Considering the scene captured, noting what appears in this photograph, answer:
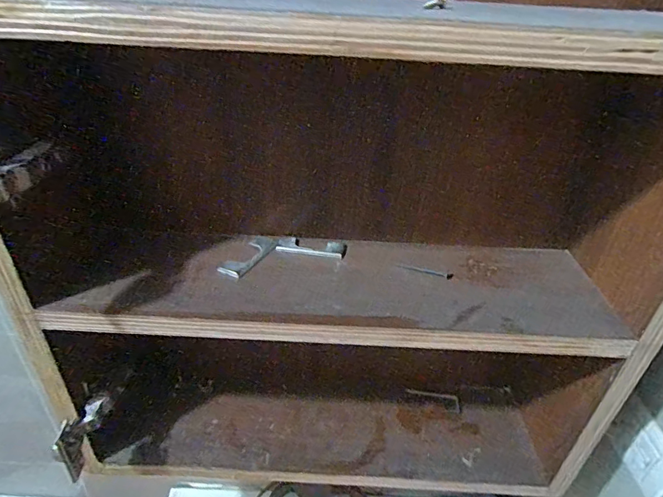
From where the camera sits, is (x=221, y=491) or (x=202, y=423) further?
(x=221, y=491)

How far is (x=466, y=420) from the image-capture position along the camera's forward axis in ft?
1.69

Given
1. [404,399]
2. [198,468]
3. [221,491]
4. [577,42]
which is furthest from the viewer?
[221,491]

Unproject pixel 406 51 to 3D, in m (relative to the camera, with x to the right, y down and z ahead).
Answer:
(0.038, -0.102, 0.228)

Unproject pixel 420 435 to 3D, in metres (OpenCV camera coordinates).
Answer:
(0.100, 0.212, 0.499)

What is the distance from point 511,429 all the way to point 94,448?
17.76 inches

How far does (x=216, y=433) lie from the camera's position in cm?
48.3

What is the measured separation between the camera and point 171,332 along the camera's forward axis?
1.106 ft

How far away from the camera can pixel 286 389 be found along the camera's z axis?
0.54 meters

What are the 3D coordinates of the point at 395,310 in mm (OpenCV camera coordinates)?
(52, 50, 356)

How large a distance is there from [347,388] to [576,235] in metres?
0.31

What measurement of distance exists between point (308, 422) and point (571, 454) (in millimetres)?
268

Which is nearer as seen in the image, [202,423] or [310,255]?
[310,255]

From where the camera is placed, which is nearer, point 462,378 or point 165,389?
point 165,389

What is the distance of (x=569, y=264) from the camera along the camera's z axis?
0.43m

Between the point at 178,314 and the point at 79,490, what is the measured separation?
758 mm

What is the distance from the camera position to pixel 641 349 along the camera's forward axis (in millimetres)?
347

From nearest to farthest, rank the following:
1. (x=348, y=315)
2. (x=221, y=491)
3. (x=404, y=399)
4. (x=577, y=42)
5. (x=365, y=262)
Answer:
(x=577, y=42)
(x=348, y=315)
(x=365, y=262)
(x=404, y=399)
(x=221, y=491)

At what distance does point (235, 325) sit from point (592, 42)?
0.29 metres

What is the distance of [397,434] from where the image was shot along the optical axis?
19.71 inches

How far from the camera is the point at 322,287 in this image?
37.9cm

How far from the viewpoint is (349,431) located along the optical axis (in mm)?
500

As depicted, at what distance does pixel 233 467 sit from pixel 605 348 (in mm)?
369
